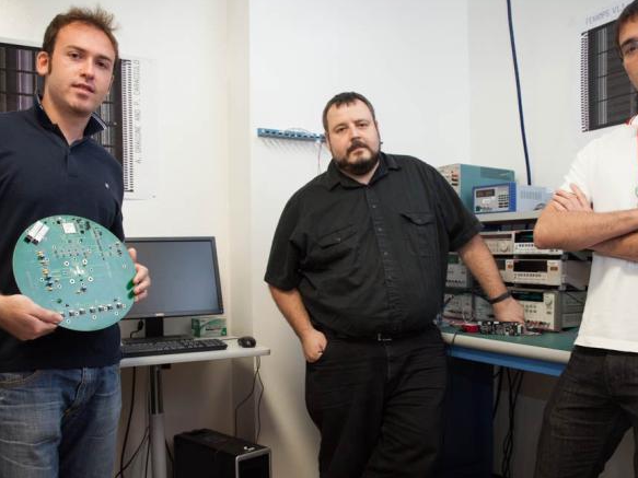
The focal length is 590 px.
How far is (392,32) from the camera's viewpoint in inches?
117

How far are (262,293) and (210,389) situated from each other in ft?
1.82

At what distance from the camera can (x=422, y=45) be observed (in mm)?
3053

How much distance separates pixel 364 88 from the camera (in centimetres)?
287

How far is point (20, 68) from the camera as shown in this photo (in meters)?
2.47

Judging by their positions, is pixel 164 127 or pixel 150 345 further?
pixel 164 127

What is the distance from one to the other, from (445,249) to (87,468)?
137 cm

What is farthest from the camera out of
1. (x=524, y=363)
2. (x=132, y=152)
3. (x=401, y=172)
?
(x=132, y=152)

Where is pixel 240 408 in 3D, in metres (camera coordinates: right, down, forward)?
(-0.36, 0.78, 2.71)

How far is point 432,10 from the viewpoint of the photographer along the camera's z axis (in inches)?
122

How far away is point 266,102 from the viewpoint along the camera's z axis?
8.66 feet

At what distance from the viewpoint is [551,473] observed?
4.98ft

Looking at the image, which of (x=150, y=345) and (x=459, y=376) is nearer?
(x=150, y=345)

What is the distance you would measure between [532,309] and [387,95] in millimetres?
1317

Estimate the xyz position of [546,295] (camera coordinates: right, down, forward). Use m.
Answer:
(0.83, 0.21, 2.12)

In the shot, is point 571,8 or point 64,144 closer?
point 64,144

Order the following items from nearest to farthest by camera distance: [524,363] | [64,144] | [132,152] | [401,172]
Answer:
[64,144] → [524,363] → [401,172] → [132,152]

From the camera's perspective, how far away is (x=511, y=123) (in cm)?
292

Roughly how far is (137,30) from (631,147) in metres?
2.12

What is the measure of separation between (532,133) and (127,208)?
1911 mm

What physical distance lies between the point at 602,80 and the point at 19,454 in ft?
8.19

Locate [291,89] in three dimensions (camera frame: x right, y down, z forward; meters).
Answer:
(-0.12, -0.68, 2.69)

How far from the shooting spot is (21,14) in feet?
8.14
